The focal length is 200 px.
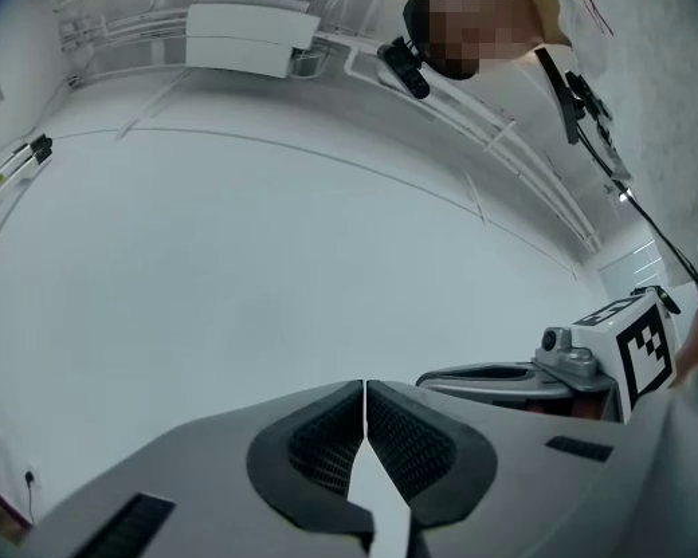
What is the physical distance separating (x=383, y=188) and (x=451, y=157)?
131.5 centimetres

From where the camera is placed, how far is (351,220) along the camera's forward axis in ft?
3.07

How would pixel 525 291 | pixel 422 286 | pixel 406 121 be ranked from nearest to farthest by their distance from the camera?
pixel 422 286 → pixel 525 291 → pixel 406 121

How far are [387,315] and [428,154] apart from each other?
1.62 metres

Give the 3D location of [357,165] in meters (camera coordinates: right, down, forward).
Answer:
(0.046, -0.697, 1.151)

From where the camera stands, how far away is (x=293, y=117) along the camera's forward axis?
1.21 metres

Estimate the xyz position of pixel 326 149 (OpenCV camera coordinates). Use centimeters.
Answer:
(-14.5, -79.8, 113.1)

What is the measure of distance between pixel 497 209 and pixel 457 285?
128.7 centimetres

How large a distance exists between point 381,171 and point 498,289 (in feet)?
3.52

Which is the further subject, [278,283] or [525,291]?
[525,291]

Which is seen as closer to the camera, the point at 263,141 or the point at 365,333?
the point at 365,333

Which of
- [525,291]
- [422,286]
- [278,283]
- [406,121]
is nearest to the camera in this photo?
[278,283]

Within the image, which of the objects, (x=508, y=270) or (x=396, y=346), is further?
(x=508, y=270)

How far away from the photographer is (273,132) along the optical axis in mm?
1065

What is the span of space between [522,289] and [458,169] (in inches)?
50.35

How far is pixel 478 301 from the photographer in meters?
0.99

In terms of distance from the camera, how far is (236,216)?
76.3 cm

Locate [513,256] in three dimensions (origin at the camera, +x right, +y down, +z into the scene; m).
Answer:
(1.345, -0.191, 1.365)

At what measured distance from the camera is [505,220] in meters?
1.60

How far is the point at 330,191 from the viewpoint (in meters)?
0.98

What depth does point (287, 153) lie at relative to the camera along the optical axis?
39.90 inches

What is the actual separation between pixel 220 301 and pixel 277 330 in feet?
0.71

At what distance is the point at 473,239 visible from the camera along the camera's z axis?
4.048 feet
